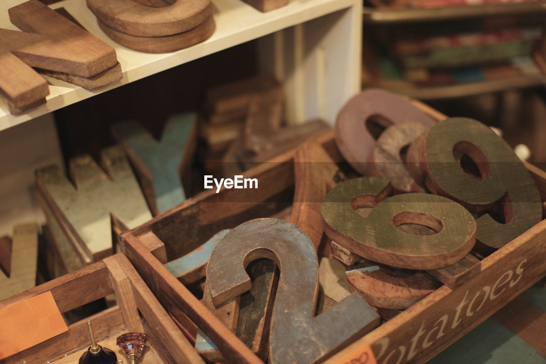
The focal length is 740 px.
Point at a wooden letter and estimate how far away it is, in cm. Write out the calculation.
Pixel: (388, 222)
Edges: (320, 208), (474, 241)
Span in pixels = sqrt((474 - 320)**2 + (241 - 208)**2) = 157 px
True span ~ 15.5 cm
Depth = focal length * true span / span in pixels = 740 * 15.5 / 157 = 73.1 cm
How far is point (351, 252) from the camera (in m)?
0.73
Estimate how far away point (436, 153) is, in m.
0.81
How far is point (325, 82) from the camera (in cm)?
106.5
